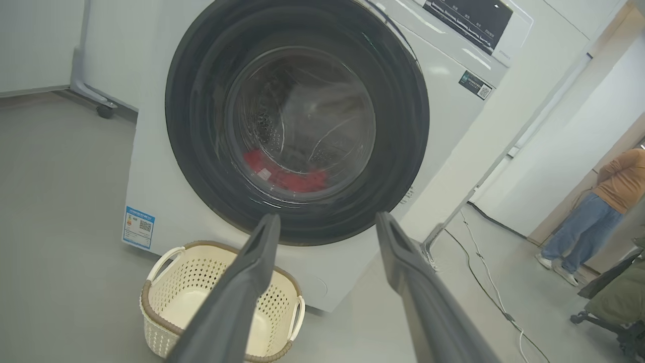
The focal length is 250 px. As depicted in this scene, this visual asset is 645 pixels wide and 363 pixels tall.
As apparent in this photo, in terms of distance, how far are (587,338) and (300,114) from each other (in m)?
2.348

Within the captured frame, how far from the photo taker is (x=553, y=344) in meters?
1.241

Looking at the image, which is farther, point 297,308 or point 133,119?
point 133,119

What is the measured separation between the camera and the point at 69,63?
86.2 cm

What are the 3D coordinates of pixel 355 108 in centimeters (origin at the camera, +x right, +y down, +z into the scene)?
(5.9, -16.6, 46.7)

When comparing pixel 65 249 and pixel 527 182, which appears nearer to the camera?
pixel 65 249

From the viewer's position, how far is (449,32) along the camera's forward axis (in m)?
0.389

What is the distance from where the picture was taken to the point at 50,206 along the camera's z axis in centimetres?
57.8

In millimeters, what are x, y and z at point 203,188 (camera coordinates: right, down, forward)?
(-232, -15, 474)

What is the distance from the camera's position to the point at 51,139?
75.6cm

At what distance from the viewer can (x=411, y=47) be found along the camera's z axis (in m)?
0.399

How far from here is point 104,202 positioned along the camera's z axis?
0.668m

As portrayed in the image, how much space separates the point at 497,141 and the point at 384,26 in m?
0.939

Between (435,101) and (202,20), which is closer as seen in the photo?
(202,20)

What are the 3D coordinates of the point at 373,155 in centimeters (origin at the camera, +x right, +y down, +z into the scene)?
(9.6, -7.8, 47.5)

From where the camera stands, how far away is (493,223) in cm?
312.2

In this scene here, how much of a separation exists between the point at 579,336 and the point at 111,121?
112.65 inches

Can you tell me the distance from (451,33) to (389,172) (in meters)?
0.249

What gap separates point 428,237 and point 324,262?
89.2 centimetres

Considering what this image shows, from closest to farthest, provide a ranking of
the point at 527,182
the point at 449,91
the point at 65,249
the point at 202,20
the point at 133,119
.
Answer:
the point at 202,20, the point at 449,91, the point at 65,249, the point at 133,119, the point at 527,182

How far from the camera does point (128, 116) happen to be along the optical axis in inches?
41.37

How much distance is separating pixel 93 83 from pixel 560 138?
3846 millimetres

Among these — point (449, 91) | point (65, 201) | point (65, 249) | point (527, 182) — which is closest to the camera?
point (449, 91)
